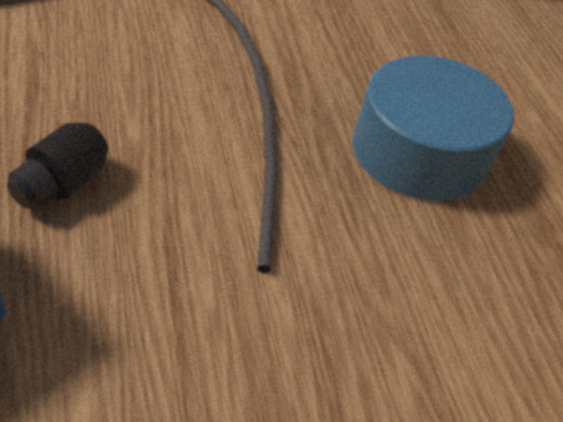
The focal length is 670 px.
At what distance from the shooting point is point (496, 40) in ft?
1.166

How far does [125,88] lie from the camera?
294 mm

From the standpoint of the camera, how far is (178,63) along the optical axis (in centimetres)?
31.0

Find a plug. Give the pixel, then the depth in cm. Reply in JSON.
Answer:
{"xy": [58, 164], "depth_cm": 23.0}

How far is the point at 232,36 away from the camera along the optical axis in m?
0.329

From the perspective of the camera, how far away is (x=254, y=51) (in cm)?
31.5

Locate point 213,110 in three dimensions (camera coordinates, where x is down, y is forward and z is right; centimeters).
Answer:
(-4.4, 29.2, -3.0)

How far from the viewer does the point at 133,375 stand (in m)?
0.204

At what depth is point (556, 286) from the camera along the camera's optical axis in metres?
0.254

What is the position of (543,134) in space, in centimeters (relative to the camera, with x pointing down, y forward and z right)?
(-3.3, 31.1, 11.4)

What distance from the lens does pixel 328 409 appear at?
8.16 inches
